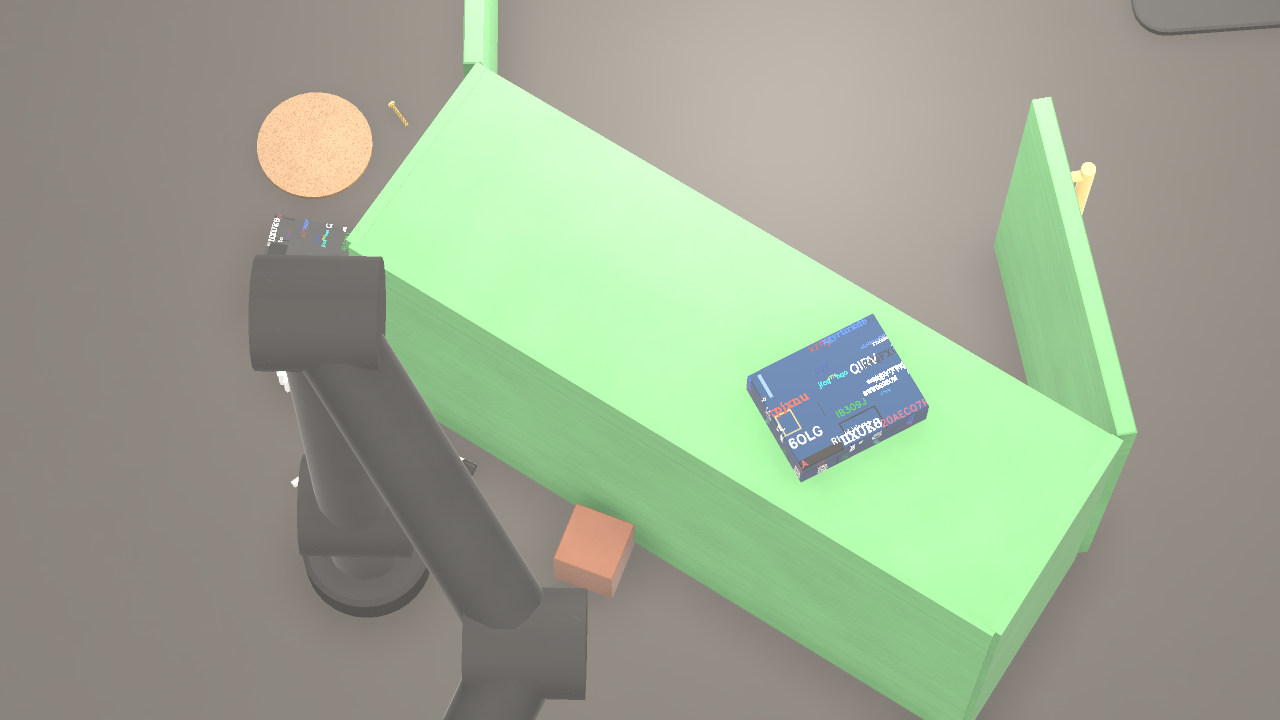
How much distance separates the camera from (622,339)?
2277 mm

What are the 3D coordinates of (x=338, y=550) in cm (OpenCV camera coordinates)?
(-21.5, 13.6, 236.5)

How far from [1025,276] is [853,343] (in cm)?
27.9

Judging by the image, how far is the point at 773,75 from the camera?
8.677ft

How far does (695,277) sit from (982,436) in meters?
0.227

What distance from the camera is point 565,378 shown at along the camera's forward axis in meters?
2.267

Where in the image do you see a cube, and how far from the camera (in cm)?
[594, 550], 245.0 cm

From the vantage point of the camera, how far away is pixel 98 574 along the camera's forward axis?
98.06 inches

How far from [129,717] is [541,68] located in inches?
24.08

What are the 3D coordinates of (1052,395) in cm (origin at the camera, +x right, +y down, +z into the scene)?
(30.6, 2.6, 245.7)

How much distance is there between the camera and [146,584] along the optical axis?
248.8 cm

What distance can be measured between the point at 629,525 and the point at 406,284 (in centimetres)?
28.3

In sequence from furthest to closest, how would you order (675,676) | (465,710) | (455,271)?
(675,676)
(455,271)
(465,710)

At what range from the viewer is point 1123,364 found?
2.556 meters

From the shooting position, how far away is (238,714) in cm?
245.2

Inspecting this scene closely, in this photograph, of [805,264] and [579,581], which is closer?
[805,264]

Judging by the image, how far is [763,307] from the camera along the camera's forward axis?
90.01 inches

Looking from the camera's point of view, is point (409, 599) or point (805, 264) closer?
point (805, 264)
